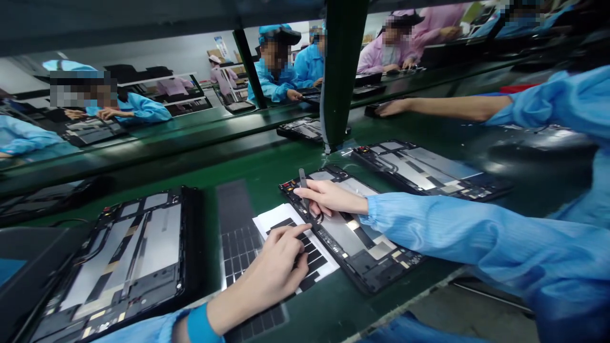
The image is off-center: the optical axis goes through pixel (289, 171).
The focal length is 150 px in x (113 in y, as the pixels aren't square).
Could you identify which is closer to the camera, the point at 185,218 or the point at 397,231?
the point at 397,231

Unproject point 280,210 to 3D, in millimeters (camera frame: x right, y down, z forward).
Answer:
(-18, 102, 296)

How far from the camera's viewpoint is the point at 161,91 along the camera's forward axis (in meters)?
3.04

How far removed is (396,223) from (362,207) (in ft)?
0.14

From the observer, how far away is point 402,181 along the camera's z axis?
11.34 inches

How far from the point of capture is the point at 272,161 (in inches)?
18.25

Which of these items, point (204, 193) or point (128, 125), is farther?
point (128, 125)

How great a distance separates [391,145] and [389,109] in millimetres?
292

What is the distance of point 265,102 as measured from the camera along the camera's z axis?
0.88m

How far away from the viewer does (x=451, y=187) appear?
264 mm

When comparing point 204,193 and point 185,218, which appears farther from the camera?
point 204,193

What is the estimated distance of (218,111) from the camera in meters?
2.41

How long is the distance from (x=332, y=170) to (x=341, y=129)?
14.3 centimetres

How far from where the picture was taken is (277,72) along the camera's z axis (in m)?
0.94

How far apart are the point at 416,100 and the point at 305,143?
15.54 inches

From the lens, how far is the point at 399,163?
1.092 feet

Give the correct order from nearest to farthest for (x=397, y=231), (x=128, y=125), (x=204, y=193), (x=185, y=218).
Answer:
(x=397, y=231)
(x=185, y=218)
(x=204, y=193)
(x=128, y=125)

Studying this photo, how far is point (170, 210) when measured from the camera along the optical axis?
275 millimetres

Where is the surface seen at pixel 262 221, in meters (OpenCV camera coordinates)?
(-0.050, 0.124, 0.282)

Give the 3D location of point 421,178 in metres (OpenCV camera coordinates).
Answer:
(0.259, 0.017, 0.289)

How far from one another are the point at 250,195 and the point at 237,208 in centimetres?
4.6

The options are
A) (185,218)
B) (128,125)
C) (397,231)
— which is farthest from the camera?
(128,125)

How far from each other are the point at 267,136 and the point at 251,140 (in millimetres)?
71
